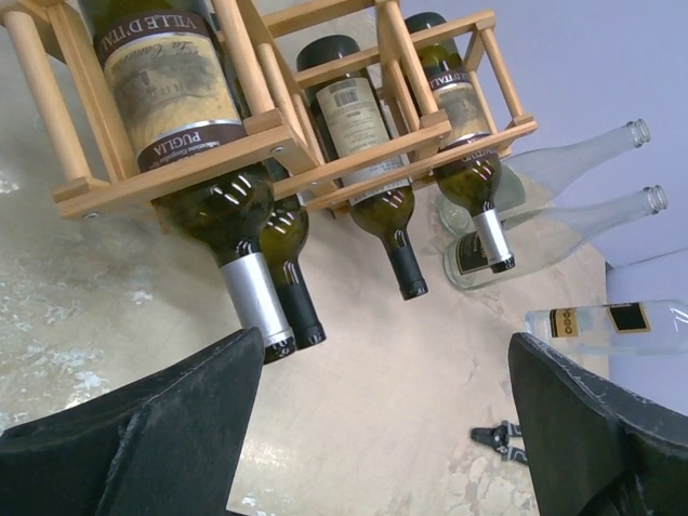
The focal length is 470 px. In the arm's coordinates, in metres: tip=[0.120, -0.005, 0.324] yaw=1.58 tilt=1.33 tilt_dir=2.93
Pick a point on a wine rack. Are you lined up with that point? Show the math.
Wine rack: at (43, 22)
Going straight down, the gripper lands at: (117, 409)
Error right in the picture ≈ -0.116 m
Error up in the picture ≈ 0.183 m
Picture right, in the arm's axes = (cos(yaw), sin(yaw)) = (cos(1.58), sin(1.58)) = (-0.009, 1.000)
Picture up, in the arm's axes = (-sin(yaw), cos(yaw)) = (-1.000, -0.009)
Move = error right * picture right + error up * picture up = -0.116 * (-0.009, 1.000) + 0.183 * (-1.000, -0.009) = (-0.182, -0.118) m
Target = tip + move = (0.120, -0.005) + (-0.182, -0.118) = (-0.062, -0.123) m
Length of the move = sqrt((-0.182)^2 + (-0.118)^2) = 0.217 m
Lined up (within 0.02 m)? 0.217 >= 0.02, so no
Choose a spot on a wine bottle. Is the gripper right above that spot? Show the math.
Wine bottle: at (467, 177)
Going straight down, the gripper lands at: (117, 409)
Error right in the picture ≈ 0.245 m
Error up in the picture ≈ 0.247 m
Picture right, in the arm's axes = (cos(yaw), sin(yaw)) = (cos(1.58), sin(1.58)) = (-0.009, 1.000)
Picture up, in the arm's axes = (-sin(yaw), cos(yaw)) = (-1.000, -0.009)
Move = error right * picture right + error up * picture up = 0.245 * (-0.009, 1.000) + 0.247 * (-1.000, -0.009) = (-0.249, 0.243) m
Target = tip + move = (0.120, -0.005) + (-0.249, 0.243) = (-0.129, 0.238) m
Length of the move = sqrt((-0.249)^2 + 0.243^2) = 0.348 m
Lined up (within 0.02 m)? 0.348 >= 0.02, so no
